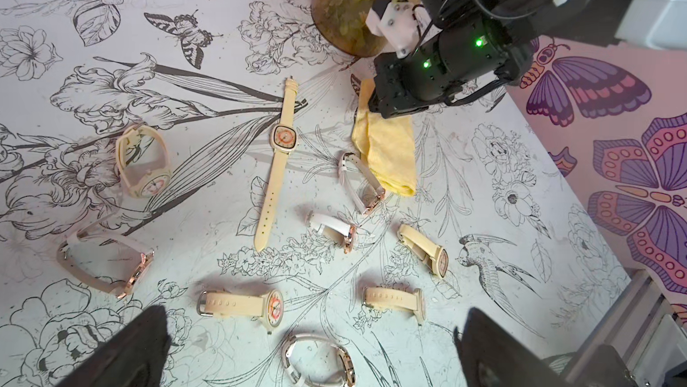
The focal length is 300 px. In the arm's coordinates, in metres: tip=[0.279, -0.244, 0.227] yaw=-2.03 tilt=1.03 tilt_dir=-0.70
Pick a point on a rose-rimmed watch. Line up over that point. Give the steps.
Rose-rimmed watch: at (120, 289)
Where the gripper would land: (228, 332)
Error right in the picture ≈ -0.094 m
Error up in the picture ≈ 0.029 m
Picture right, in the arm's axes = (cos(yaw), sin(yaw)) = (cos(-2.03), sin(-2.03)) = (-0.443, -0.896)
Picture up, in the arm's axes = (-sin(yaw), cos(yaw)) = (0.896, -0.443)
Move = error right * picture right + error up * picture up = -0.094 * (-0.443, -0.896) + 0.029 * (0.896, -0.443) = (0.068, 0.071) m
New position = tip + move = (0.279, -0.244) + (0.068, 0.071) = (0.347, -0.173) m
Length of the move = sqrt(0.068^2 + 0.071^2) = 0.098 m
Lined up before the move (within 0.02 m)? 0.098 >= 0.02, so no
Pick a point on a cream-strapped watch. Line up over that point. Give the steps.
Cream-strapped watch: at (283, 137)
Where the gripper would land: (228, 332)
Error right in the picture ≈ 0.037 m
Error up in the picture ≈ 0.198 m
Picture right, in the arm's axes = (cos(yaw), sin(yaw)) = (cos(-2.03), sin(-2.03)) = (-0.443, -0.896)
Picture up, in the arm's axes = (-sin(yaw), cos(yaw)) = (0.896, -0.443)
Move = error right * picture right + error up * picture up = 0.037 * (-0.443, -0.896) + 0.198 * (0.896, -0.443) = (0.161, -0.121) m
New position = tip + move = (0.279, -0.244) + (0.161, -0.121) = (0.440, -0.365) m
Length of the move = sqrt(0.161^2 + (-0.121)^2) = 0.201 m
Lined up before the move (within 0.02 m)? 0.201 >= 0.02, so no
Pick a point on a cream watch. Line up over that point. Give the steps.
Cream watch: at (381, 298)
Where the gripper would land: (228, 332)
Error right in the picture ≈ 0.143 m
Error up in the picture ≈ 0.028 m
Picture right, in the arm's axes = (cos(yaw), sin(yaw)) = (cos(-2.03), sin(-2.03)) = (-0.443, -0.896)
Picture up, in the arm's axes = (-sin(yaw), cos(yaw)) = (0.896, -0.443)
Move = error right * picture right + error up * picture up = 0.143 * (-0.443, -0.896) + 0.028 * (0.896, -0.443) = (-0.038, -0.141) m
New position = tip + move = (0.279, -0.244) + (-0.038, -0.141) = (0.241, -0.385) m
Length of the move = sqrt((-0.038)^2 + (-0.141)^2) = 0.146 m
Lined up before the move (within 0.02 m)? 0.146 >= 0.02, so no
